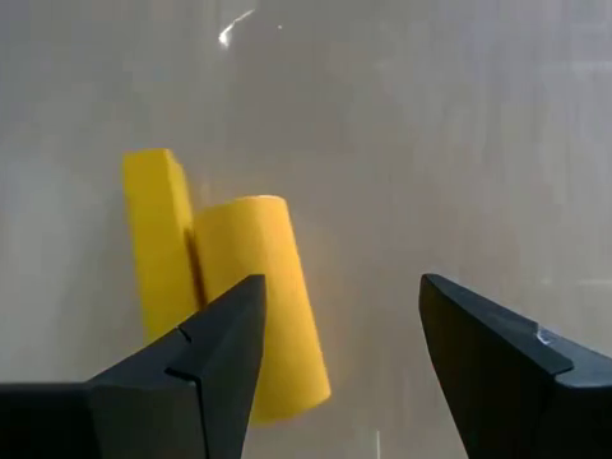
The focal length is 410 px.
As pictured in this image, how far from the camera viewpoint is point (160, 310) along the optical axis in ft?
0.375

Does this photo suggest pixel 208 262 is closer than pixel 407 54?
Yes

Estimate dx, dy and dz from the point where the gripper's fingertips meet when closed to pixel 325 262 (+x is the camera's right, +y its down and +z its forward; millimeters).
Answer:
(-6, -6, 33)

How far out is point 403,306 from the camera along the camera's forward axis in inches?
5.49

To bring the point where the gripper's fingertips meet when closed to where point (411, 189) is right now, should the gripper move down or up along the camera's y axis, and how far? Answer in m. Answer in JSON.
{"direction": "up", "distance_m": 0.032}

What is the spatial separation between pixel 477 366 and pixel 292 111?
0.108 metres

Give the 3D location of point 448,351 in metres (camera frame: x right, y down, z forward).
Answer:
(0.032, 0.027, 0.092)

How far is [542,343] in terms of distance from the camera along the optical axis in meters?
0.069

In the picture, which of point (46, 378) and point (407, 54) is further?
point (407, 54)

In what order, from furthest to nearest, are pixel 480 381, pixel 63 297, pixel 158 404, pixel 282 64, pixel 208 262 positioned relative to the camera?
1. pixel 282 64
2. pixel 63 297
3. pixel 208 262
4. pixel 480 381
5. pixel 158 404

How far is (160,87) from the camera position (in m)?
0.153

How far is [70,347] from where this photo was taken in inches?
5.25

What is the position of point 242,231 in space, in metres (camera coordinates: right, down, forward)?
(-0.017, 0.000, 0.116)

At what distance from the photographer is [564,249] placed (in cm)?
14.5

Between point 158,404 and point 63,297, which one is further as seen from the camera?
point 63,297

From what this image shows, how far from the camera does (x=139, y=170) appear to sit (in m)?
0.122

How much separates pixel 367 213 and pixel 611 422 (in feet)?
0.335

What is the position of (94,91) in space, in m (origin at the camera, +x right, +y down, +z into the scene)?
(-0.077, -0.051, 0.152)

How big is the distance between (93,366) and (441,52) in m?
0.167

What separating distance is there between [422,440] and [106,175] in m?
0.138

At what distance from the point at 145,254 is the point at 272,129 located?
64 mm

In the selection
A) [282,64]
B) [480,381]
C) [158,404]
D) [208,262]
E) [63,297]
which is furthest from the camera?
[282,64]

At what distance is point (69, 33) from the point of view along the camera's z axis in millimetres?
156

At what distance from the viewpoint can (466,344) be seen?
8.4cm

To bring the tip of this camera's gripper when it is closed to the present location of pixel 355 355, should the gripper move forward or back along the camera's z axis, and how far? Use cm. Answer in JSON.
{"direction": "forward", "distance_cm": 2.7}

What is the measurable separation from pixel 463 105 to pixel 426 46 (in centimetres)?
2.8

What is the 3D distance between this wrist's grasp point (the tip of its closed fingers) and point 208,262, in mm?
41
